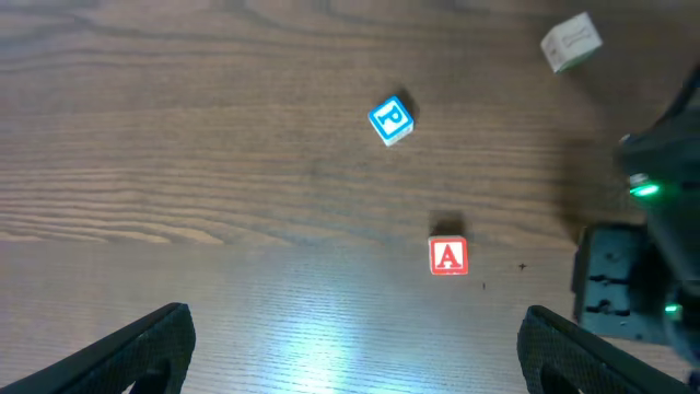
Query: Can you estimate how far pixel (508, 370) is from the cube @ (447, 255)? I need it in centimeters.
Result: 12.3 cm
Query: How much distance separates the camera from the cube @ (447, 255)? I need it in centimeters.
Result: 29.9 cm
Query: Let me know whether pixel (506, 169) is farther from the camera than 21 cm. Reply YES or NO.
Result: YES
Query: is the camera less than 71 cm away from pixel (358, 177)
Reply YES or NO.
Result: YES
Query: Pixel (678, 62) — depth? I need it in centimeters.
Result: 30.3 cm
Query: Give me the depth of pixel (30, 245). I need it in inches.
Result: 15.6 in
